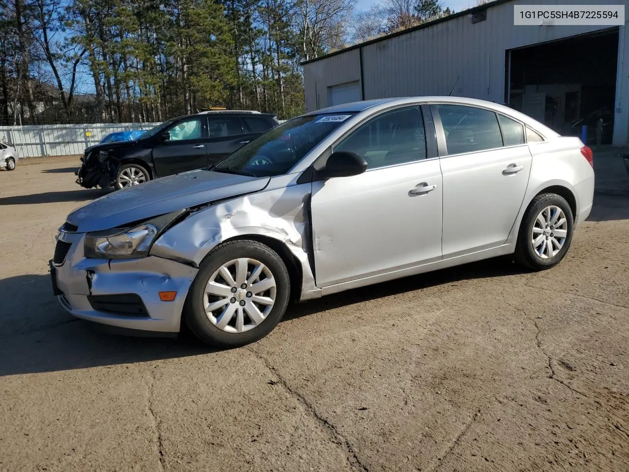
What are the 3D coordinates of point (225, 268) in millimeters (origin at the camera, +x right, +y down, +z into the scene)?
(-614, 225, 3613)

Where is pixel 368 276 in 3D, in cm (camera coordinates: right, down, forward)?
(43, 33, 423)

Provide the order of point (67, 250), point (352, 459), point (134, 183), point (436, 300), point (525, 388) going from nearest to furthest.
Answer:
point (352, 459) → point (525, 388) → point (67, 250) → point (436, 300) → point (134, 183)

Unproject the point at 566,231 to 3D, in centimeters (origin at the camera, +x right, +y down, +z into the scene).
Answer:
(251, -4, 523)

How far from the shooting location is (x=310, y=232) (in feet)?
12.9

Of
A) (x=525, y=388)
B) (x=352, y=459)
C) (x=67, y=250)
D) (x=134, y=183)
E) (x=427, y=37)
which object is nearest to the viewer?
(x=352, y=459)

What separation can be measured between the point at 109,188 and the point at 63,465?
9850mm

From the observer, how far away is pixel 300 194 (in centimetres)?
392

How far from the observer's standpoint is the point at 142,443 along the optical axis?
106 inches

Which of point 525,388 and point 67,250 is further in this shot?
point 67,250

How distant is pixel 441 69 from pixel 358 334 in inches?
645

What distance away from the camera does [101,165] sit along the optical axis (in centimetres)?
1130

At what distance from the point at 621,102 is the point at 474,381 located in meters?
13.2

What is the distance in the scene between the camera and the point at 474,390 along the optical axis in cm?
308

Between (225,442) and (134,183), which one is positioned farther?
(134,183)

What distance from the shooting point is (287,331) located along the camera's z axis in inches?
161

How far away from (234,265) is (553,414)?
2.15m

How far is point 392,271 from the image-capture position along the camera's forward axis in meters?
4.34

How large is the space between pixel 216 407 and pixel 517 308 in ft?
8.61

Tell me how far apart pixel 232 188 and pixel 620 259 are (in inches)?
166

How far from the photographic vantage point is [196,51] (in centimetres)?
4319

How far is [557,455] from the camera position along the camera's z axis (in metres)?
2.49
